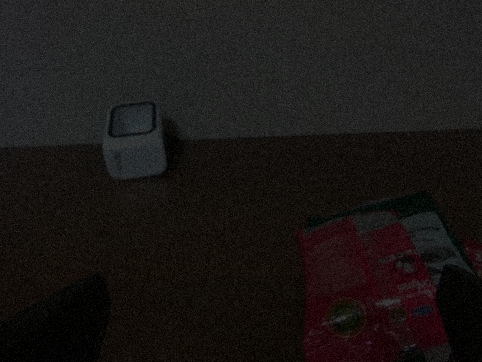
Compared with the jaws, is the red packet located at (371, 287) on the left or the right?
right

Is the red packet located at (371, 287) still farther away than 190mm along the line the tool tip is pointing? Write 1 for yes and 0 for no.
0

